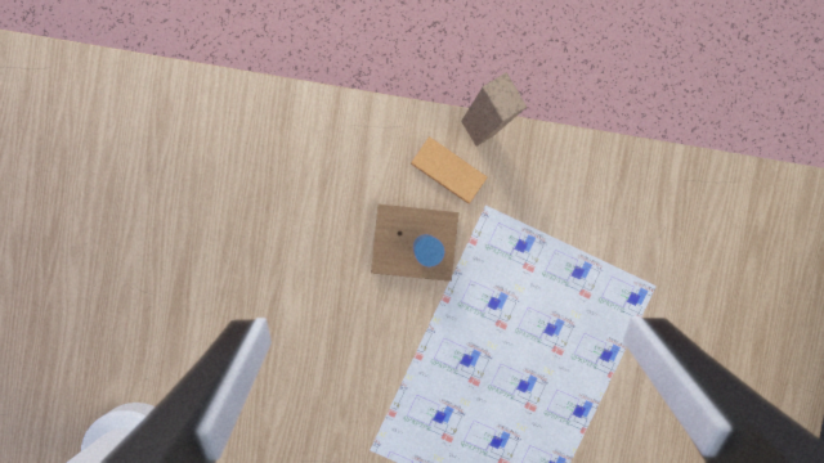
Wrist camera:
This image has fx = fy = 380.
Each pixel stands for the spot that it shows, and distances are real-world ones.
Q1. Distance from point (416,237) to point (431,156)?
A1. 8.6cm

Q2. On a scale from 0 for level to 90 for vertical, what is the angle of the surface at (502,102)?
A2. 1°

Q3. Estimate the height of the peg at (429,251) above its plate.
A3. 5.0cm

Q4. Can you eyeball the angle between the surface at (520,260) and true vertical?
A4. 90°

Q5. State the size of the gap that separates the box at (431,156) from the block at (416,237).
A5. 1.5cm

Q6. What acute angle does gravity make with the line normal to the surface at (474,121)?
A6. 90°

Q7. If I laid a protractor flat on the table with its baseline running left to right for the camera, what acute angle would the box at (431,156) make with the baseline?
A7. 34°

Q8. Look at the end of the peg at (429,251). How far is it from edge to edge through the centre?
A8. 2.7cm

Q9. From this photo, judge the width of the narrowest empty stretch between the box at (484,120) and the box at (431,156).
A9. 2.2cm

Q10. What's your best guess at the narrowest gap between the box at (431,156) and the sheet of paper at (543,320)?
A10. 1.7cm

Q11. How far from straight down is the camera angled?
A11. 3°

